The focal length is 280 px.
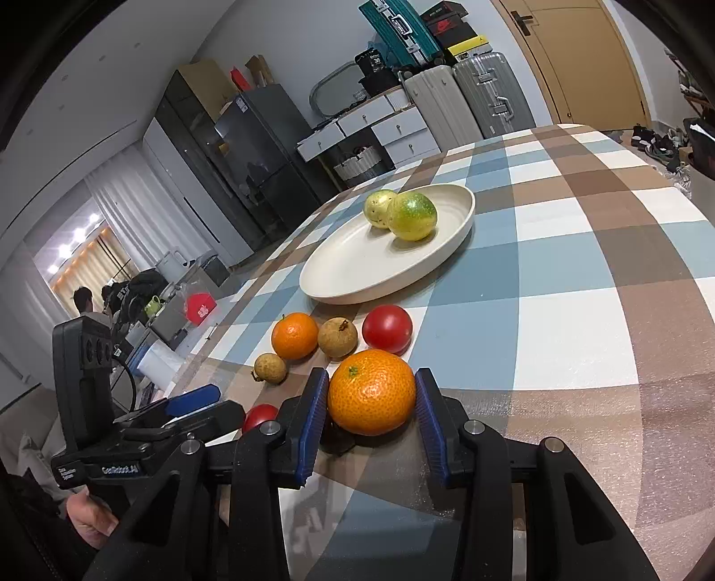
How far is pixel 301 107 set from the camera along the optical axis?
6.370ft

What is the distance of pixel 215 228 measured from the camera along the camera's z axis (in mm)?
2899

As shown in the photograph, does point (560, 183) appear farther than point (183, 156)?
No

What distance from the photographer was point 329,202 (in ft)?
2.316

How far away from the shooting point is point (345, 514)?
10.9 cm

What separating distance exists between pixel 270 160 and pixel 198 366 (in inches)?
84.60

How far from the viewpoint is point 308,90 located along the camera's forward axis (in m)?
1.802

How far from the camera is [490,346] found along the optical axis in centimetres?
14.2

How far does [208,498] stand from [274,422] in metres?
0.035

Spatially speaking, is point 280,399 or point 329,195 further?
point 329,195

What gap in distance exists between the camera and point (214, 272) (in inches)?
68.29

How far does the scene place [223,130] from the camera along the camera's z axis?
179.0 cm

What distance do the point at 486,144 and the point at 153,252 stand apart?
3653 mm

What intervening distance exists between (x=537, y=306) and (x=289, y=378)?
19.0 centimetres

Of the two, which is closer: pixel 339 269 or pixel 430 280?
pixel 430 280

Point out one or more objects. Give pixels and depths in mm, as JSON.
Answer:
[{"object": "cream plate", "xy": [357, 267], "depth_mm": 291}]

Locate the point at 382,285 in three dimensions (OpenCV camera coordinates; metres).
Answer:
(0.009, -0.017, 0.198)

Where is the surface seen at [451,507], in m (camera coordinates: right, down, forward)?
(0.034, 0.084, 0.090)
